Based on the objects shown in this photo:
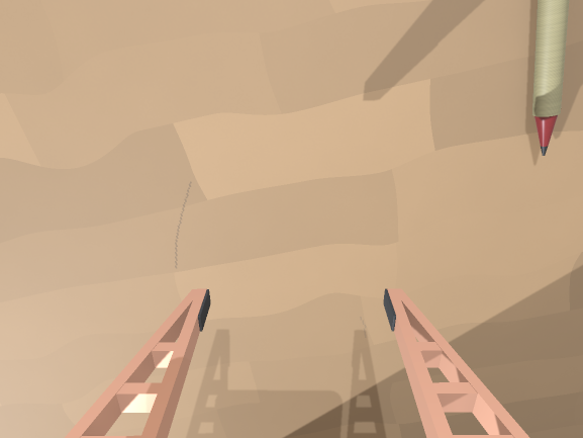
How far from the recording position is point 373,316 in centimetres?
20.0

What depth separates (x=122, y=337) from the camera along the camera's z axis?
20.3 centimetres

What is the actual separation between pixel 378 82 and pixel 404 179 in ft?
0.140

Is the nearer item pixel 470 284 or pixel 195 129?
pixel 195 129

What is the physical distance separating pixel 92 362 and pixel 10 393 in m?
0.053

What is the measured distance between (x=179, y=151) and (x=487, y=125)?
5.01 inches

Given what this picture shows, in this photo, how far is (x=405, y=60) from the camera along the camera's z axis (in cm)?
15.0

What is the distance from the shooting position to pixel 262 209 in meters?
0.175

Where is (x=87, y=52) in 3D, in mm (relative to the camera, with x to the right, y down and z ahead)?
(-76, -62, 148)

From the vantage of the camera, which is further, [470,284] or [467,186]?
[470,284]

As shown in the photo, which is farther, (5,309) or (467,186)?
(5,309)

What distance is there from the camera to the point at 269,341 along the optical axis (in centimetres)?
20.6

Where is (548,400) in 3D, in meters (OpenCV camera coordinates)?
(0.148, 0.104, 0.226)

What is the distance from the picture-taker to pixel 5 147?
16.2 centimetres

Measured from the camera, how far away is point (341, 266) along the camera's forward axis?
0.188m

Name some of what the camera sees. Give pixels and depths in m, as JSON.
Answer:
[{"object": "pen", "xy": [550, 51], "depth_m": 0.141}]

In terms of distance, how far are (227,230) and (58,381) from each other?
13.2 cm

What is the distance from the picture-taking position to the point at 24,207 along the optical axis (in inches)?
6.83
